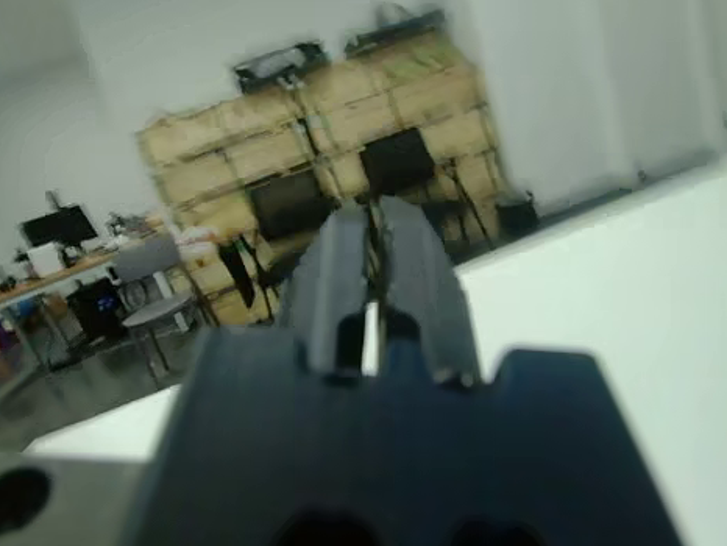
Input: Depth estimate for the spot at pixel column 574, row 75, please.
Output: ~2.42 m
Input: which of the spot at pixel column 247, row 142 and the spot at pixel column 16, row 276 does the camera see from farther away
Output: the spot at pixel column 16, row 276
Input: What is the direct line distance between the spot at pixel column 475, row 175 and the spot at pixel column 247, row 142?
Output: ~1.32 m
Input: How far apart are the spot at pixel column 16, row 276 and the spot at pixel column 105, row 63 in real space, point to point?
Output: ~1.66 m
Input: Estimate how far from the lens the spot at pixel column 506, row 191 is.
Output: ~2.68 m
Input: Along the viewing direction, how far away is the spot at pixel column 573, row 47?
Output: ~2.38 m
